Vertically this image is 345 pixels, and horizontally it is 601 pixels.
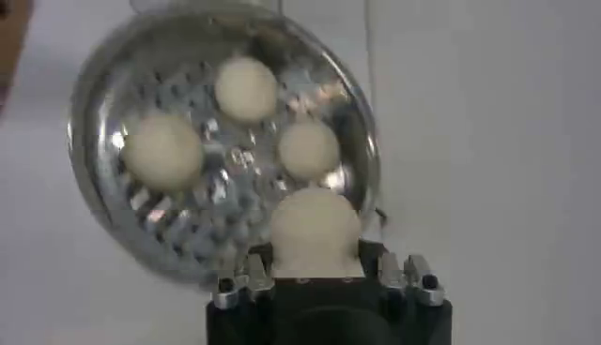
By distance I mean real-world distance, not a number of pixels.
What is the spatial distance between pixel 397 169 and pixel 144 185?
0.438 meters

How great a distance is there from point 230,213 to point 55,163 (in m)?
0.274

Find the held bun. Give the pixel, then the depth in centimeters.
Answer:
(315, 228), 18.8 centimeters

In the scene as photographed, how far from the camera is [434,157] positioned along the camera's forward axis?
510 millimetres

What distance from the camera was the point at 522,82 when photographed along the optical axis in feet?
1.407

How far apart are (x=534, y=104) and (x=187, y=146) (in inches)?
17.92

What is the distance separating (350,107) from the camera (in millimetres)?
367

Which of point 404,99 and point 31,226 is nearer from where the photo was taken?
point 31,226

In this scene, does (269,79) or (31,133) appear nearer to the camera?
(269,79)

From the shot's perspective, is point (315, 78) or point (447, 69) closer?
point (315, 78)

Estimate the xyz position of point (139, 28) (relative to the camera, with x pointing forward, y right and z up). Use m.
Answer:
(0.274, -0.148, 0.134)

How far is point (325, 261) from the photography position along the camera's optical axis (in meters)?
0.177

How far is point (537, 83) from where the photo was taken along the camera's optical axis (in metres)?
0.418

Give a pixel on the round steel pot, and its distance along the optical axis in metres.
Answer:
(115, 232), 0.252 metres

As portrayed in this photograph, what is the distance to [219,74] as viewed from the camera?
345 millimetres

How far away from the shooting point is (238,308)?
11.7cm

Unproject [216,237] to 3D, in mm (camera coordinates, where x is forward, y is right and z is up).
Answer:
(321, -91, -64)

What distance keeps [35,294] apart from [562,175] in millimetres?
676

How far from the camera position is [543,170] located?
406mm
